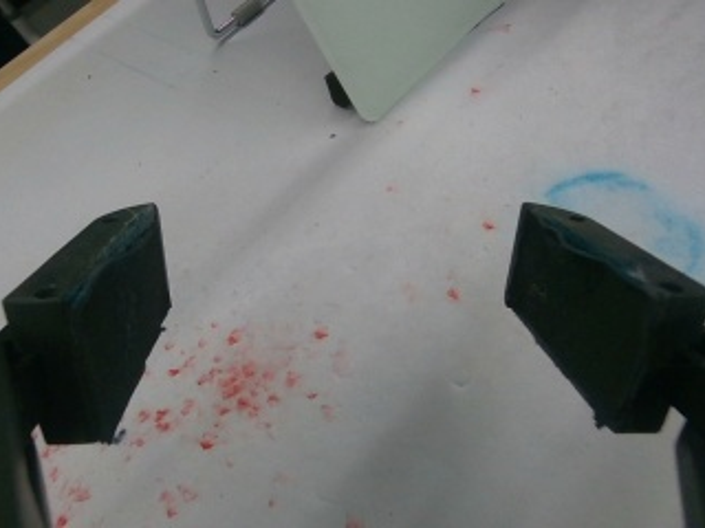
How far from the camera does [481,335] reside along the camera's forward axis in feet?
0.49

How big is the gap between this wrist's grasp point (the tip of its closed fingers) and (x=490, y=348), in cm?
6.8

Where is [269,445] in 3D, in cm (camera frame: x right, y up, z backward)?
(-2.6, -5.7, -14.7)

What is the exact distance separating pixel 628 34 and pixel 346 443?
0.20m

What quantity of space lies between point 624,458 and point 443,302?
0.208 feet

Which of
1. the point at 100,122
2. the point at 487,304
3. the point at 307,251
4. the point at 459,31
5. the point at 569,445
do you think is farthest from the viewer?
the point at 100,122

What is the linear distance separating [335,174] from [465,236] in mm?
63

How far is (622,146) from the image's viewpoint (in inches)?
6.95

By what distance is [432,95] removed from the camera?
0.21 metres

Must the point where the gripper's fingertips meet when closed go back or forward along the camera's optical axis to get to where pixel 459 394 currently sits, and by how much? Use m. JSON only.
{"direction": "forward", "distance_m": 0.035}

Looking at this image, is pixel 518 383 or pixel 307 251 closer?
pixel 518 383

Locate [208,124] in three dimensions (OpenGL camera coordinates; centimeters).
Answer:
(-7.6, 7.3, -24.5)

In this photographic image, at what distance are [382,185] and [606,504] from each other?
0.13 meters

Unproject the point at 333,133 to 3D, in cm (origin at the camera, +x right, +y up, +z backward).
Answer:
(-0.9, 6.0, -21.7)

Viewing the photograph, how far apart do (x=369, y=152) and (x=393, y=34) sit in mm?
52

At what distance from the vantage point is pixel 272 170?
214 mm

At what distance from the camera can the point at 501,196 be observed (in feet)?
0.58

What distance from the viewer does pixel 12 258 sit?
226mm

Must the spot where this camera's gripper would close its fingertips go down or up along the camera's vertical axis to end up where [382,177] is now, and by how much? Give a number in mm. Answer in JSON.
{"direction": "up", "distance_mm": 31}

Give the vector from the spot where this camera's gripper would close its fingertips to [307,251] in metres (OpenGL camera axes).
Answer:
(-0.013, 0.000, -0.077)

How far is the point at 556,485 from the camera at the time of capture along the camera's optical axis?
125 mm

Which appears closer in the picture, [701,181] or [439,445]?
[439,445]

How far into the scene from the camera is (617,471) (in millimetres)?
124

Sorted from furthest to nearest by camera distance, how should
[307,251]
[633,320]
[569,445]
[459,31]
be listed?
[459,31] → [307,251] → [569,445] → [633,320]

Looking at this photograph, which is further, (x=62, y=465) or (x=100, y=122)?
(x=100, y=122)

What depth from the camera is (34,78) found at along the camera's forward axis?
1.078ft

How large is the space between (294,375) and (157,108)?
0.19 m
